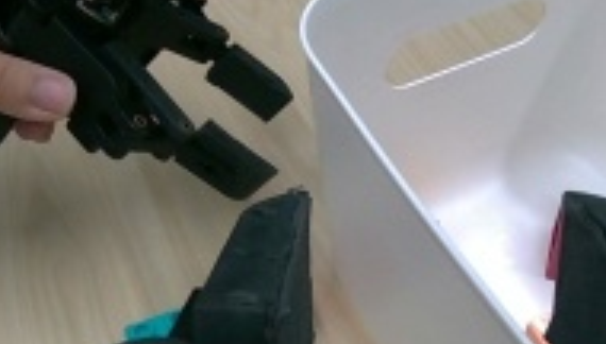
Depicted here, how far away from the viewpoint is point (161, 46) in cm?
33.9

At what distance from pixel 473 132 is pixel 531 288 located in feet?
0.27

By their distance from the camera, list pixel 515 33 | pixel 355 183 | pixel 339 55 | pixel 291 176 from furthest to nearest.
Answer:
pixel 515 33, pixel 291 176, pixel 339 55, pixel 355 183

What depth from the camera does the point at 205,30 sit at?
0.34 m

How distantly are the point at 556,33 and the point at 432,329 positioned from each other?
0.17m

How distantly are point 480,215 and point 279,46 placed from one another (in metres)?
0.19

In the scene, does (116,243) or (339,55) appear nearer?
(339,55)

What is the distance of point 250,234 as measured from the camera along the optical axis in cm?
8.8

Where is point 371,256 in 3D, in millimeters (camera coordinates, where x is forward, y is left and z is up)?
(249, -25, -31)

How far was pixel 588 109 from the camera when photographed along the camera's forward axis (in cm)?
34.3

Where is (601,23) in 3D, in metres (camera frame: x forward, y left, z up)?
(0.313, -0.140, 0.069)

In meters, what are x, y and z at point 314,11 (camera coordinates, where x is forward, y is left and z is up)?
(0.238, -0.004, 0.054)

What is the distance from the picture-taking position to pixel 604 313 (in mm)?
81

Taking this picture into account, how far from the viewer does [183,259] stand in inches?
14.02

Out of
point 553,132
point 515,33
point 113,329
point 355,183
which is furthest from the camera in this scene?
point 515,33

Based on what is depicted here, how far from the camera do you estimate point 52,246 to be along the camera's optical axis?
0.37m

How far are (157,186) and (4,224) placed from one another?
0.263ft

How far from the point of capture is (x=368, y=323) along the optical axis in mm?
303

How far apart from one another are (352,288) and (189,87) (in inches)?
7.65

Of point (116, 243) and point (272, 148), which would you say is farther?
point (272, 148)

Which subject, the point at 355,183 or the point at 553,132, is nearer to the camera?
the point at 355,183

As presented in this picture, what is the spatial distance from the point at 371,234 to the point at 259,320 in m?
0.17

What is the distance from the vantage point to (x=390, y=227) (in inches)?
8.20
